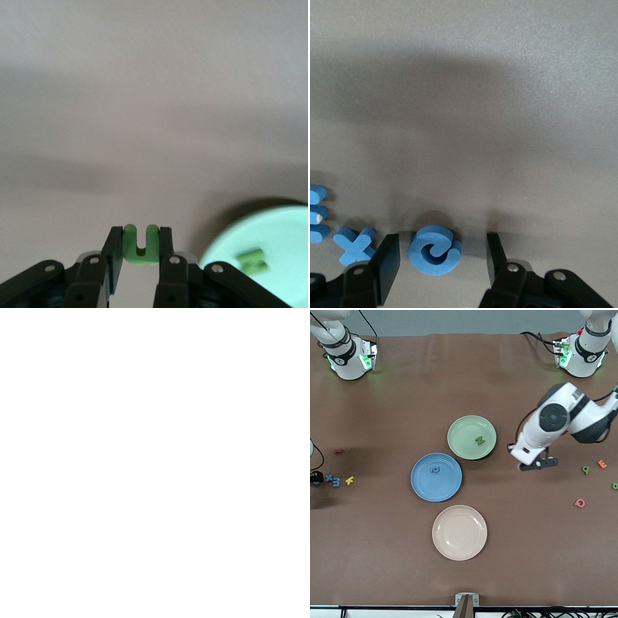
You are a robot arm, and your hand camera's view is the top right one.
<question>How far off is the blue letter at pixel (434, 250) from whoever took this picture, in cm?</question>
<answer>14.9 centimeters</answer>
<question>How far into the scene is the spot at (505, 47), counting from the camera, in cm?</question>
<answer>12.0 centimeters</answer>
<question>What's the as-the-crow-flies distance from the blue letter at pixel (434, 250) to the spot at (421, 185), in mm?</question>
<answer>41 millimeters</answer>
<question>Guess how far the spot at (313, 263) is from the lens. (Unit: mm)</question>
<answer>165 millimeters</answer>
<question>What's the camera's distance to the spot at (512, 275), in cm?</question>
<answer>10.9 centimeters</answer>
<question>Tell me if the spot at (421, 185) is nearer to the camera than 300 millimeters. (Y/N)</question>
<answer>Y</answer>
